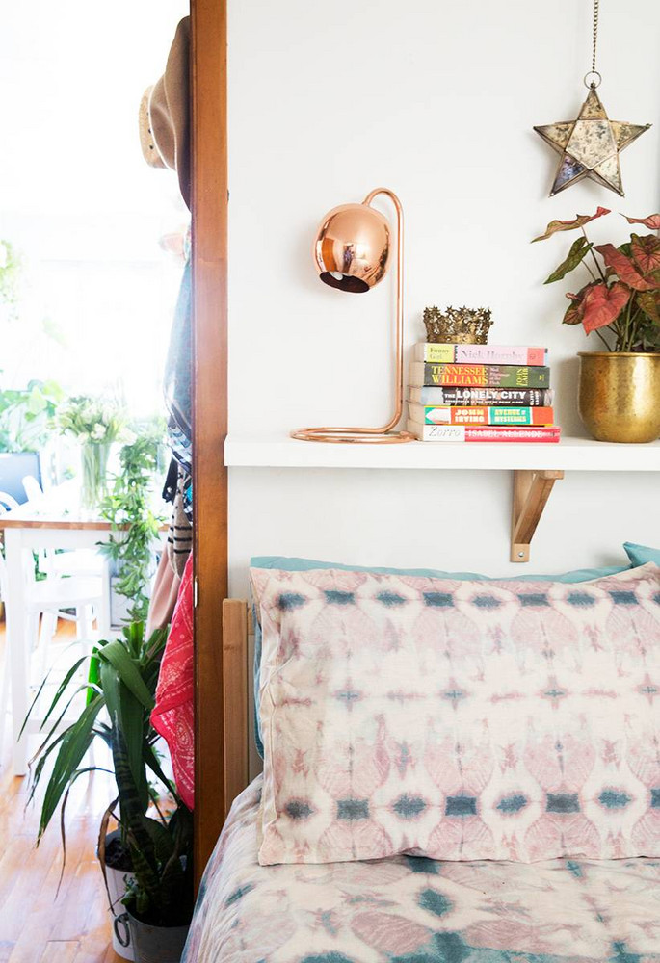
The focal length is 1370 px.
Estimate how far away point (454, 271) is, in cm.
222.2
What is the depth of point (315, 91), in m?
2.17
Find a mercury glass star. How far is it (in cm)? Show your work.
Pixel: (590, 145)
Endpoints: (550, 191), (623, 120)
Size in the image = sqrt((623 - 550)^2 + (191 - 120)^2) = 102 px
Actual size ≈ 16.2 cm
Depth = focal length * actual size / size in the image = 1370 * 16.2 / 102 = 217.6 cm
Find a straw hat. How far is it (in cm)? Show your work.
Pixel: (170, 113)
Endpoints: (185, 16), (189, 207)
Size in the image = sqrt((189 - 185)^2 + (207 - 16)^2) = 191 px
Actual size ≈ 31.1 cm
Depth = focal length * actual size / size in the image = 1370 * 31.1 / 191 = 223.1 cm
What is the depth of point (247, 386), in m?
2.23
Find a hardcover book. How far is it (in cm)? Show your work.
Pixel: (481, 432)
Endpoints: (406, 427), (560, 434)
Size in the image = sqrt((560 - 406)^2 + (434 - 427)^2) = 154 px
Actual size ≈ 24.0 cm
Depth = focal length * actual size / size in the image = 1370 * 24.0 / 154 = 213.5 cm
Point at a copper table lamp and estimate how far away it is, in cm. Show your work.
Pixel: (358, 273)
Endpoints: (364, 198), (366, 441)
Size in the image = sqrt((366 - 364)^2 + (441 - 198)^2) = 243 px
Actual size ≈ 36.8 cm
Depth = focal length * actual size / size in the image = 1370 * 36.8 / 243 = 207.5 cm
